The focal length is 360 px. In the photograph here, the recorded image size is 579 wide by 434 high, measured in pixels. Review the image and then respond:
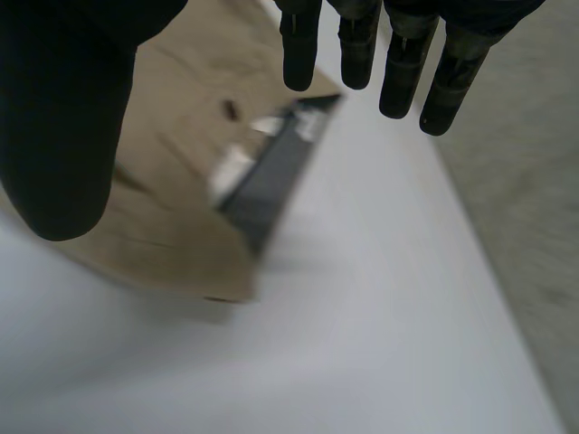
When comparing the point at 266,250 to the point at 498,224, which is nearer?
the point at 266,250

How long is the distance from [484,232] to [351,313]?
44.2 centimetres

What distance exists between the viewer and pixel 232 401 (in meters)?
0.20

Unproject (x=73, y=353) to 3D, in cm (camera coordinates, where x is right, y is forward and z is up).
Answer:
(-10.5, 17.5, -6.9)

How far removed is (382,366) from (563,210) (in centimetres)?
45.0

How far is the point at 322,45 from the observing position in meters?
0.65

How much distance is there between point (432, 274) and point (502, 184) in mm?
284

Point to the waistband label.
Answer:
[238,163]

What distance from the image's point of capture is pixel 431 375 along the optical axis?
0.34 m

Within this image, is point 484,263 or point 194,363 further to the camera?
point 484,263

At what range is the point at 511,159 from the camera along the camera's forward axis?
2.011 feet

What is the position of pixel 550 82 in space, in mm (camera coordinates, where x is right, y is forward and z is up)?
(438, 584, 218)

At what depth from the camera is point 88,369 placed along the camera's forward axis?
0.576ft

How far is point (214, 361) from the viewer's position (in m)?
0.21

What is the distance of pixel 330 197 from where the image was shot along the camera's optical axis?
37.9 centimetres

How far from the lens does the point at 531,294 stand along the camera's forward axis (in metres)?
0.56

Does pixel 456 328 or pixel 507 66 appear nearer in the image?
pixel 456 328

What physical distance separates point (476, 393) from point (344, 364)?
216 mm
